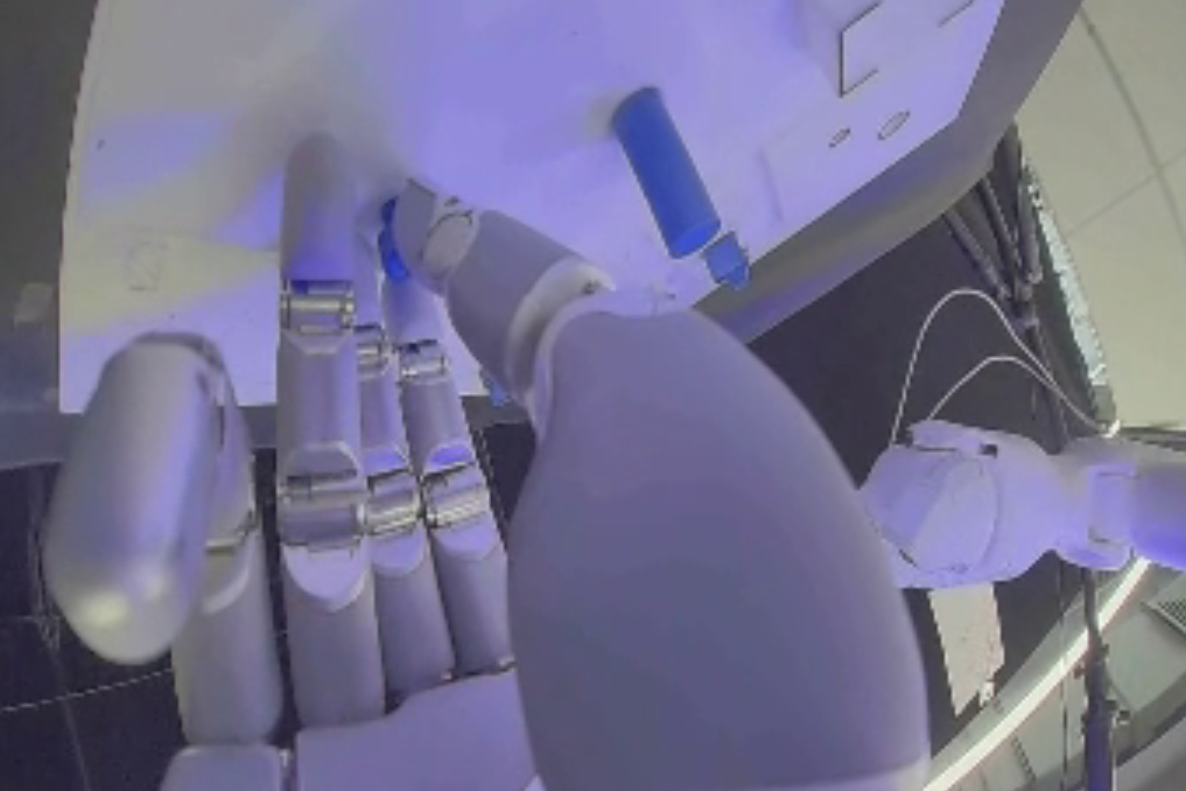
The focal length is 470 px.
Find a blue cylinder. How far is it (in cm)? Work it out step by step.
Location: (645, 131)
Endpoints: (630, 98), (701, 250)
Size in pixels = sqrt((701 - 630)^2 + (250 - 98)^2) = 168 px
True size ≈ 4.1 cm
Distance from the camera = focal length * true size / size in pixels = 470 * 4.1 / 168 = 11.5 cm
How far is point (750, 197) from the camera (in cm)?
23.2
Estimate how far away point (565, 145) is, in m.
0.148
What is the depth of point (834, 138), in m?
0.203
